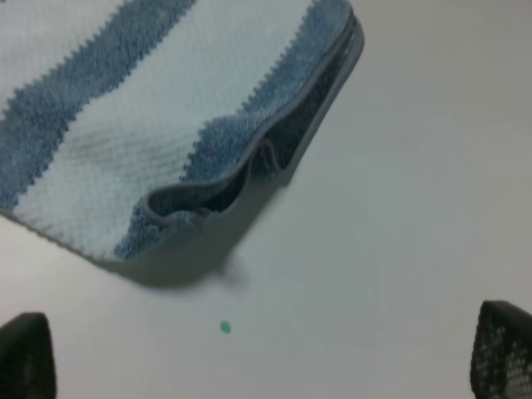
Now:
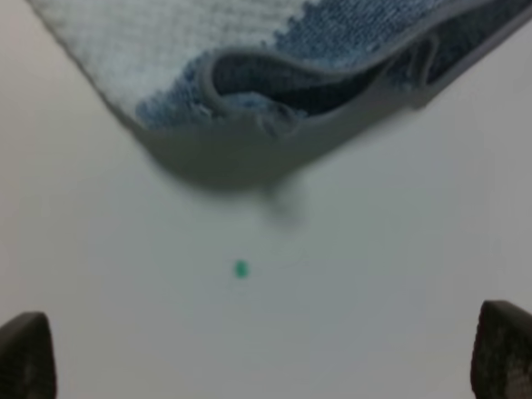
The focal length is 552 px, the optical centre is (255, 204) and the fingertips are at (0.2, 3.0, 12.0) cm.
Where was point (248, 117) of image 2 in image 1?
[180, 221]
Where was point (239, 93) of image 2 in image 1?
[170, 213]
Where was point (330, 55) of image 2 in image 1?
[215, 175]
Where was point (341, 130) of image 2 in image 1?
[246, 216]
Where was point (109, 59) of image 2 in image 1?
[86, 234]
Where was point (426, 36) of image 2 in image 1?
[263, 143]
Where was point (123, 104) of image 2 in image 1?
[105, 254]
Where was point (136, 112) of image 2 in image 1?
[115, 253]
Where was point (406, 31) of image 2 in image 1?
[249, 144]
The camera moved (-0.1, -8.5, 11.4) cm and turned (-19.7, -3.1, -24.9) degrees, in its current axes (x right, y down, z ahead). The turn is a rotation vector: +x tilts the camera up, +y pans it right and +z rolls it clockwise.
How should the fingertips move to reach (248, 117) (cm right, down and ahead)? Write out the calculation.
Match in image 1: (180, 221)
Lens distortion: small
With the camera's turn undone = (180, 221) rotated by (19.7, 3.1, 24.9) degrees = (248, 3)
Parallax in y = 3 - 117 = -114 px
Pixels from centre = 3 - 204 = -201 px
Depth = (focal length * move down - pixels from centre * move ahead) / parallax = (552 * (-8.5) - (-201) * 11.4) / (-114) = (-4692 - (-2291.4)) / (-114) = -2400.6 / (-114) = 21.1 cm
Right of the camera = (x - centre x) * depth / focal length = (248 - 255) * 21.1 / 552 = -0.3 cm
Down from the camera = (y - centre y) * depth / focal length = (117 - 204) * 21.1 / 552 = -3.3 cm
From the fingertips = (right, down, depth) - fingertips = (-0.3, -3.3, 21.1) - (0.2, 3.0, 12.0) = (-0.5, -6.3, 9.1) cm
Would the fingertips close on that exact spot? no
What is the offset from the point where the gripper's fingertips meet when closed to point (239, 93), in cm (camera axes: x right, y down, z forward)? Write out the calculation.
Match in image 1: (170, 213)
Lens distortion: small
With the camera's turn undone = (170, 213) rotated by (19.7, 3.1, 24.9) degrees = (242, -10)
Parallax in y = -10 - 93 = -103 px
Pixels from centre = -10 - 204 = -214 px
Depth = (focal length * move down - pixels from centre * move ahead) / parallax = (552 * (-8.5) - (-214) * 11.4) / (-103) = (-4692 - (-2439.6)) / (-103) = -2252.4 / (-103) = 21.9 cm
Right of the camera = (x - centre x) * depth / focal length = (239 - 255) * 21.9 / 552 = -0.6 cm
Down from the camera = (y - centre y) * depth / focal length = (93 - 204) * 21.9 / 552 = -4.4 cm
From the fingertips = (right, down, depth) - fingertips = (-0.6, -4.4, 21.9) - (0.2, 3.0, 12.0) = (-0.8, -7.4, 9.9) cm
Would the fingertips close on that exact spot? no
